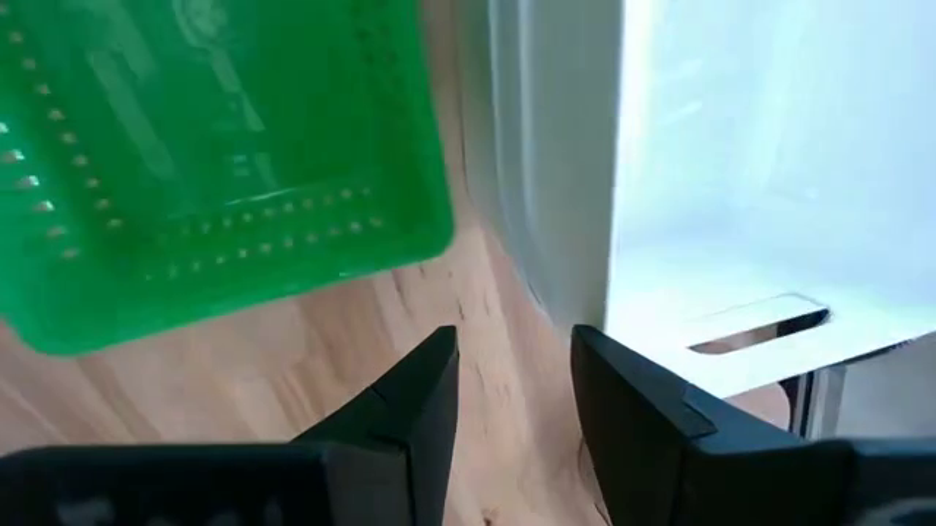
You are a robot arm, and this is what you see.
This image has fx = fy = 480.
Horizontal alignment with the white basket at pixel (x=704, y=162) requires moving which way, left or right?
right

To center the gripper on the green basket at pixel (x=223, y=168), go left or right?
left

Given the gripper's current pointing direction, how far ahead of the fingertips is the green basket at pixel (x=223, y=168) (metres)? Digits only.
0.080

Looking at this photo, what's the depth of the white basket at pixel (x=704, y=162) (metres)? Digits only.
0.235

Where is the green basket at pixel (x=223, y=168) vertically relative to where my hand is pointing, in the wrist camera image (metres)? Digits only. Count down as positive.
-0.028

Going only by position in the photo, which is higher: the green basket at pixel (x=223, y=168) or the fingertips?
the green basket at pixel (x=223, y=168)

